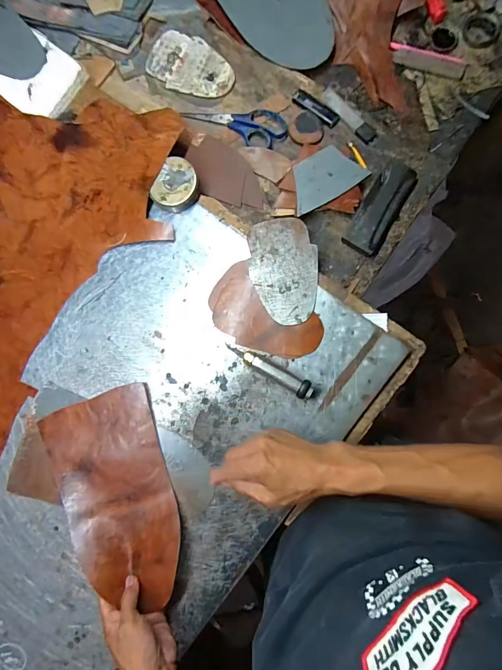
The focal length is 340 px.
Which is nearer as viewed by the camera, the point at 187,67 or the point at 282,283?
the point at 282,283

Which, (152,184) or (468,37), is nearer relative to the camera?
(152,184)

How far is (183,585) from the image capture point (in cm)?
47.0

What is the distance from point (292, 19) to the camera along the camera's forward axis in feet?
1.887

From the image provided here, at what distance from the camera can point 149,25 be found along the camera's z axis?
57.7 centimetres

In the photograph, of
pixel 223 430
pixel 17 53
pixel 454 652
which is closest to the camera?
pixel 454 652

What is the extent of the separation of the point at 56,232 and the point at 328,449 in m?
0.513

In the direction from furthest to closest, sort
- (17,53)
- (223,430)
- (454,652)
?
1. (17,53)
2. (223,430)
3. (454,652)

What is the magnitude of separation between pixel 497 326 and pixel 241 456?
1377 mm

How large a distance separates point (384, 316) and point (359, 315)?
0.033m

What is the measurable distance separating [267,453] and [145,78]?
63.9 centimetres

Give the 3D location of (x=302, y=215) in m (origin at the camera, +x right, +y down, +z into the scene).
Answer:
(0.078, -0.183, 0.518)

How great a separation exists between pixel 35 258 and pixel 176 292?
233mm

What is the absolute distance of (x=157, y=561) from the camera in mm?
457

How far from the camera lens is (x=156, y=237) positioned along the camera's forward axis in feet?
1.713

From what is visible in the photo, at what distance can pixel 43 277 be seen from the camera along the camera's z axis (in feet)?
1.750

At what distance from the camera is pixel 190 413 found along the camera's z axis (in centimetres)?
49.7

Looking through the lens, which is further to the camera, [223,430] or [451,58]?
[451,58]

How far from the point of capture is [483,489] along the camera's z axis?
1.032 ft

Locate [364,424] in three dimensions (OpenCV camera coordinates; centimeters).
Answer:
(15.9, 12.5, 47.1)

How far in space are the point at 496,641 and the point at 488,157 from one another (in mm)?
1681

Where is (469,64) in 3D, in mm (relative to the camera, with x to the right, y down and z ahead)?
(362, -448, 559)

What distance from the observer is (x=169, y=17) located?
57.4cm
